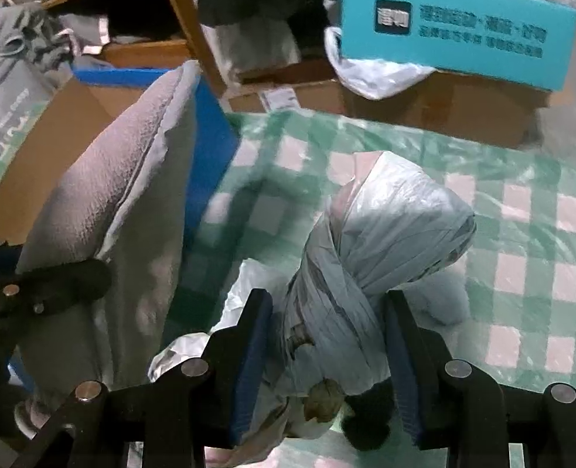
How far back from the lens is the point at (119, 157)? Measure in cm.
approximately 12.5 cm
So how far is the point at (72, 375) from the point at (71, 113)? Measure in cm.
approximately 37.7 cm
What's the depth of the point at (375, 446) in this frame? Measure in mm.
approximately 243 mm
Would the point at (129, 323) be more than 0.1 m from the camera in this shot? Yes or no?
yes
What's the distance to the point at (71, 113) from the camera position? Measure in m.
approximately 0.389 m
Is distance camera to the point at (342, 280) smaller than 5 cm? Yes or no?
no
